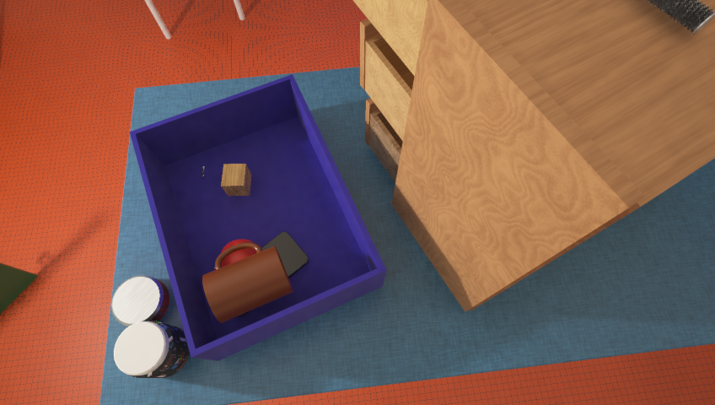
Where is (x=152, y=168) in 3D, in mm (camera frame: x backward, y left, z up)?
(-736, 361, 60)

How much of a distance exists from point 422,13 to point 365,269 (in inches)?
17.62

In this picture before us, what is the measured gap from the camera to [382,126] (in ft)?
2.350

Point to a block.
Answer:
(236, 180)

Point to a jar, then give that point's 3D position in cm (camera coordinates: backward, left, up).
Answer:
(151, 350), at (-60.7, 29.9, -21.5)

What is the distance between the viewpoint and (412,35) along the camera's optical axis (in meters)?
0.471

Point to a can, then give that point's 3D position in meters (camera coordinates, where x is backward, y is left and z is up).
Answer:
(140, 300), at (-0.695, 0.360, -0.163)

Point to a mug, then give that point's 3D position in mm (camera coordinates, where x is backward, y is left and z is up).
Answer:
[245,282], at (-597, 159, -114)

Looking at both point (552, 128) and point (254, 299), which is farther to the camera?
point (254, 299)

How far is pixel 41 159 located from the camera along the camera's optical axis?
1.847 m

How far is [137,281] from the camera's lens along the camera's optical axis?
2.320 feet

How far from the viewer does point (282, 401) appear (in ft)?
4.814

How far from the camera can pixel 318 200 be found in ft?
2.617

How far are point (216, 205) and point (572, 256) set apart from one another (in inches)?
26.15

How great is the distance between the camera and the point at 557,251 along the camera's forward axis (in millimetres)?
380

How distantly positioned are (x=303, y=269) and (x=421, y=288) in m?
0.210

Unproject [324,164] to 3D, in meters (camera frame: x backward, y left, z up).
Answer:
(-0.774, 0.062, 0.071)

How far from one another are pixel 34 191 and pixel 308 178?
5.286ft

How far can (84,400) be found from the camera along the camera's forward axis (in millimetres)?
1472

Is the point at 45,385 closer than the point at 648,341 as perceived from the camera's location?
No
